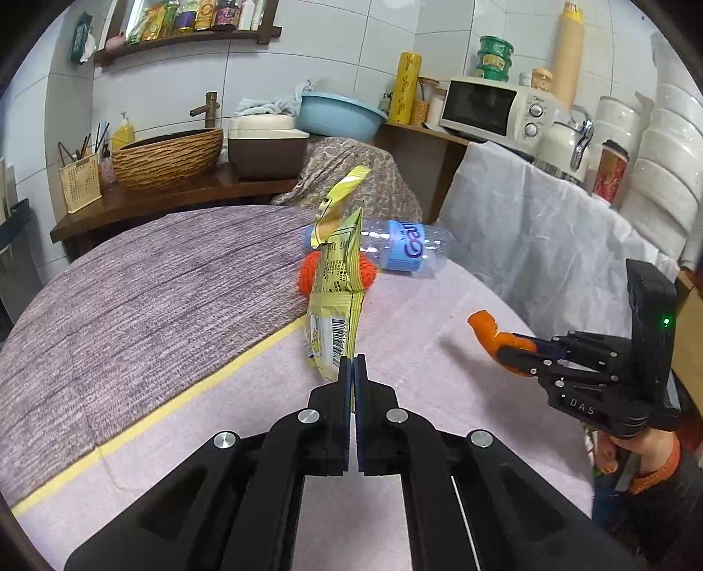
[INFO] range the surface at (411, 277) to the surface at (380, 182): 59 centimeters
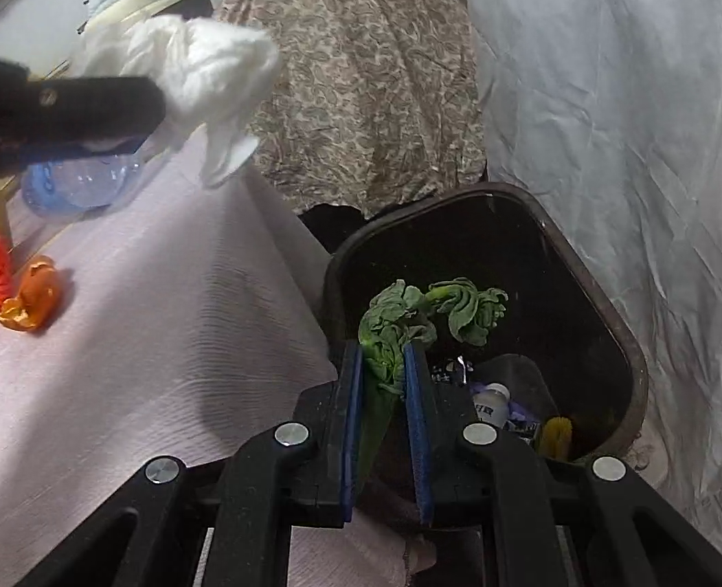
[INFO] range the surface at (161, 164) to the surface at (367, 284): 24 centimeters
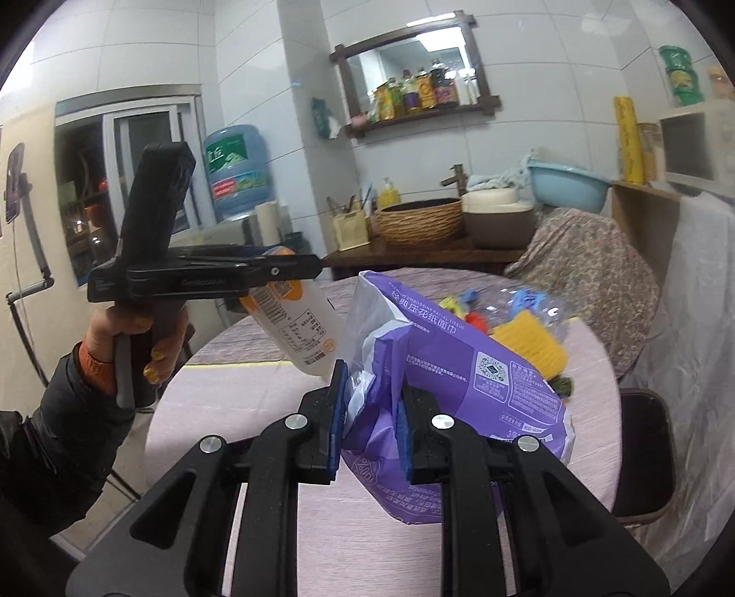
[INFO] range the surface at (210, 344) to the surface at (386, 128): 122 centimeters
